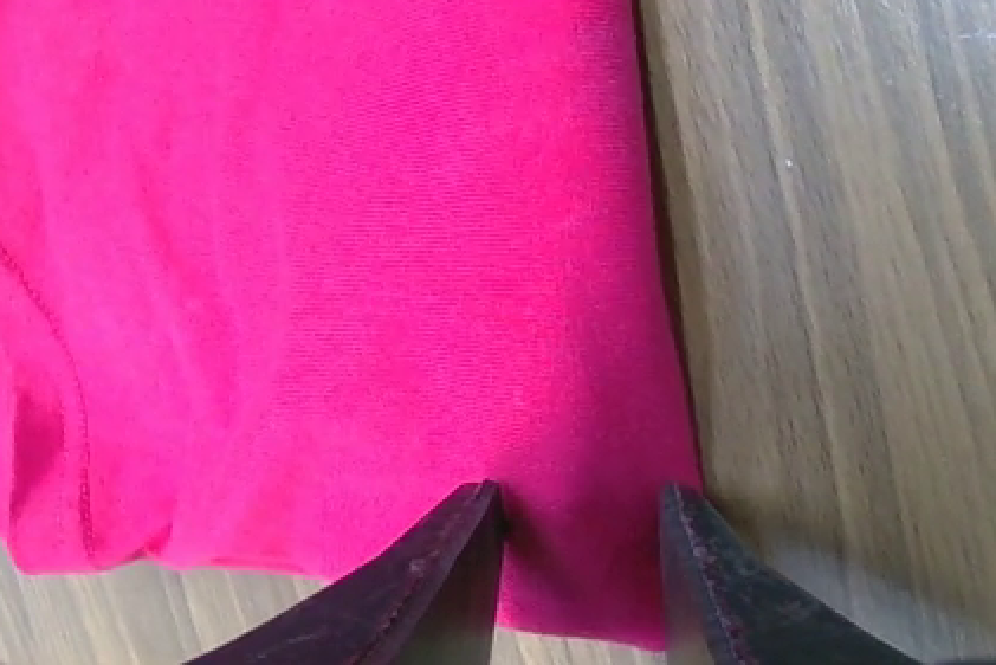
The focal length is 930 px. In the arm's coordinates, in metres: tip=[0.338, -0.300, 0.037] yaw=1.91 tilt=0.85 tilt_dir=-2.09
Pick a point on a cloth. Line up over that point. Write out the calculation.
Cloth: at (254, 242)
Where the gripper would land: (581, 498)
Error right in the picture: about -0.076 m
Error up in the picture: about 0.036 m
Picture right, in the arm's axes = (cos(yaw), sin(yaw)) = (cos(1.91), sin(1.91)) = (-0.333, 0.943)
Picture up, in the arm's axes = (-sin(yaw), cos(yaw)) = (-0.943, -0.333)
Move = error right * picture right + error up * picture up = -0.076 * (-0.333, 0.943) + 0.036 * (-0.943, -0.333) = (-0.009, -0.084) m
Goal = tip + move = (0.338, -0.300) + (-0.009, -0.084) = (0.329, -0.384) m
Length of the move = sqrt((-0.009)^2 + (-0.084)^2) = 0.084 m
Lined up before moving (within 0.02 m)? 0.084 >= 0.02, so no
